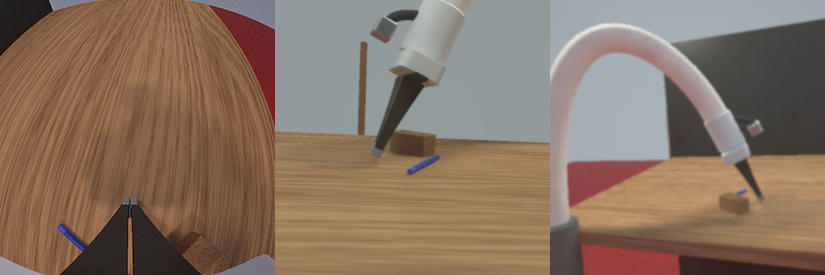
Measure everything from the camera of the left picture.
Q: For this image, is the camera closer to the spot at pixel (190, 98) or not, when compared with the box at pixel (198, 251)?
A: No
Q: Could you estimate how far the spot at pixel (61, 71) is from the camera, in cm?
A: From the lens, the spot at pixel (61, 71) is about 24.9 cm away.
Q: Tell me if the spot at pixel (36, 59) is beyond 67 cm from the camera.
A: No
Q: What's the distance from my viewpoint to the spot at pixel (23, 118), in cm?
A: The camera sees the spot at pixel (23, 118) at a depth of 20.5 cm.
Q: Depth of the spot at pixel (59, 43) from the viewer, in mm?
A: The depth of the spot at pixel (59, 43) is 312 mm.
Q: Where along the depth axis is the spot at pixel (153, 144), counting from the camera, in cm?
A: Looking through the camera, the spot at pixel (153, 144) is about 17.4 cm away.
